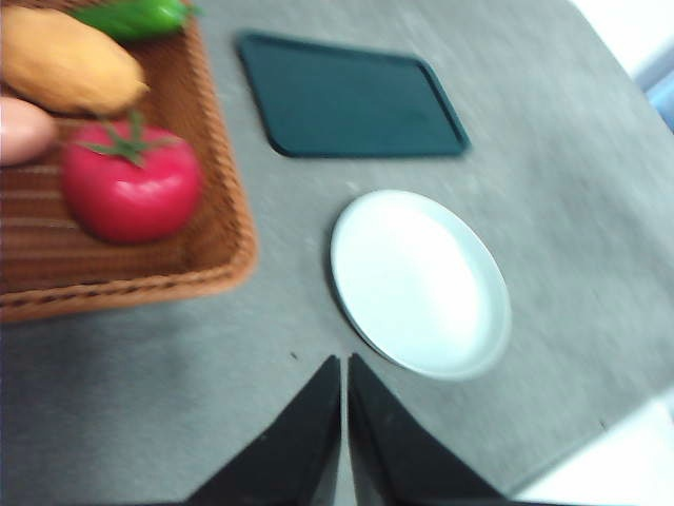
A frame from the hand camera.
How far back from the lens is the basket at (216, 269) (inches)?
11.7 inches from the camera.

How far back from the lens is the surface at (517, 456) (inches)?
15.9 inches from the camera.

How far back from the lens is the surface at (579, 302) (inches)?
21.5 inches from the camera.

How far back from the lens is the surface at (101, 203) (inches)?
11.0 inches from the camera.

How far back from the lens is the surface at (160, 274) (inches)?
13.2 inches from the camera.

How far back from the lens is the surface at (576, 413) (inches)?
18.1 inches from the camera.

